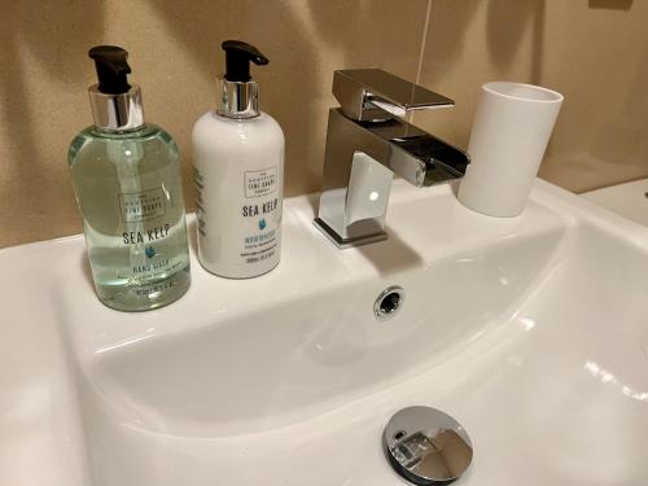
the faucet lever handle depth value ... 22.3 in.
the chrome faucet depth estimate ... 23.1 in.
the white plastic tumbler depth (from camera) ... 26.8 in.
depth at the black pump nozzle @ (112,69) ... 18.4 in.
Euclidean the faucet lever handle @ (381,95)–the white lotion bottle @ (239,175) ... 4.8 in.
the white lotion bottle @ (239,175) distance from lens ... 21.3 in.
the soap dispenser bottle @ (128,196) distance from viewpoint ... 20.2 in.
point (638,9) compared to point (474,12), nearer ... Point (474,12).
